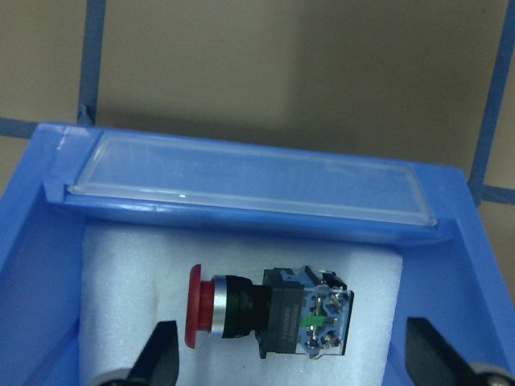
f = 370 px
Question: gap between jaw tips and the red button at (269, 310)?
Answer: 0.8 inches

